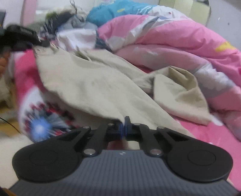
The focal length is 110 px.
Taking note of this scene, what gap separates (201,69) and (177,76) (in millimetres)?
98

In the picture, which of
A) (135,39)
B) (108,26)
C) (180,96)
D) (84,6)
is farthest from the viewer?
(84,6)

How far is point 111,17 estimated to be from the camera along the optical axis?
578 mm

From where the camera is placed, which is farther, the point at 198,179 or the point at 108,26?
the point at 108,26

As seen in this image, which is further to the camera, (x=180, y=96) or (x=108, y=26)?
(x=108, y=26)

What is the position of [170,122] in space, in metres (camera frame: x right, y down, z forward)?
(0.077, 0.040, 0.166)

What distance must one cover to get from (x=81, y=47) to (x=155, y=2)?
212.6 centimetres

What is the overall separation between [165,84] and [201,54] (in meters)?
0.184

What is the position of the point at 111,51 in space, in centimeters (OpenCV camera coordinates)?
(-5.4, -21.5, 50.0)

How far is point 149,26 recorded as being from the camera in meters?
0.364

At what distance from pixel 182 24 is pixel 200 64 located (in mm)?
175

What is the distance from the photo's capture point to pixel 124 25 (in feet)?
1.399

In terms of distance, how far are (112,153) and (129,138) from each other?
0.121 ft

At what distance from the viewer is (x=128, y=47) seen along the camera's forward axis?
0.436m

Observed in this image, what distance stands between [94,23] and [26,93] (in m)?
0.646

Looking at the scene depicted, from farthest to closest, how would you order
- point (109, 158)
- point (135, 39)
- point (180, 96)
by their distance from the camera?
point (135, 39) > point (180, 96) > point (109, 158)

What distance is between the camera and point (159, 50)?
377mm

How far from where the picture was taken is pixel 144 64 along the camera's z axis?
0.421 meters

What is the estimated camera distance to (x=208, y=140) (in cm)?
23.2

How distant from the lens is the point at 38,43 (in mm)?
176

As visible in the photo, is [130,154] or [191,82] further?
[191,82]

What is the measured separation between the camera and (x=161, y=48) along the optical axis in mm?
370

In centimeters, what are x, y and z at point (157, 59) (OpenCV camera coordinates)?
(12.7, -14.0, 38.9)
